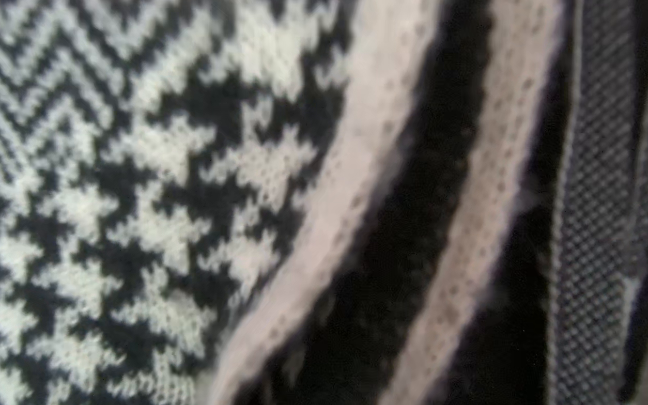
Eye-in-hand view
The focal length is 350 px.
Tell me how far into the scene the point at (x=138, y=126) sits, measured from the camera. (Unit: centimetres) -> The depth is 8.1 centimetres.
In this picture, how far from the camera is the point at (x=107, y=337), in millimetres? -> Somewhere near 87 millimetres.
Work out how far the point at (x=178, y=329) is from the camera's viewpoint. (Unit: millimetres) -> Its depth is about 81 millimetres.
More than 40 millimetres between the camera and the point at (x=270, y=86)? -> yes
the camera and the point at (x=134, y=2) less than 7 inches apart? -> yes
